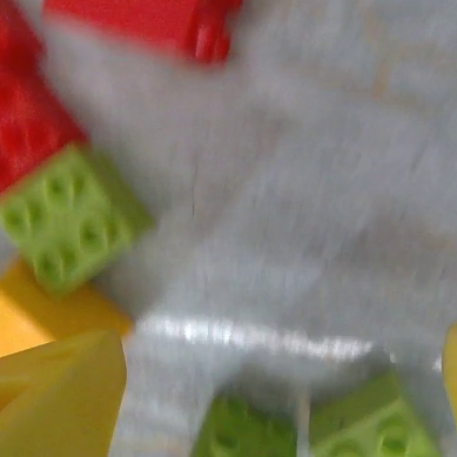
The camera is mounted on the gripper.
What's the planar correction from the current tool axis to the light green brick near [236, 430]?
Left: 14 mm, then down: 59 mm.
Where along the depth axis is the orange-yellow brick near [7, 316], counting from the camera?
Around 122 mm.
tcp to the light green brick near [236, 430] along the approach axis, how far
Around 24 mm.
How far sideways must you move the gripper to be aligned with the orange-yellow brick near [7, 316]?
Left: 74 mm.
